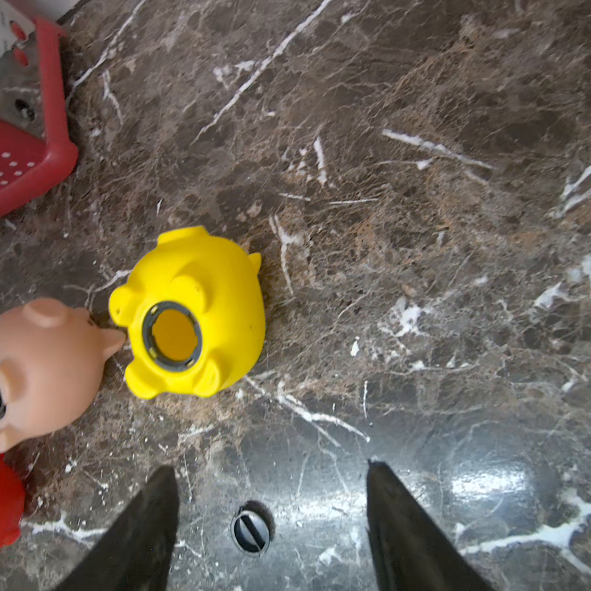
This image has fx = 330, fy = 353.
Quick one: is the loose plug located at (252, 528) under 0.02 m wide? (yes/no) no
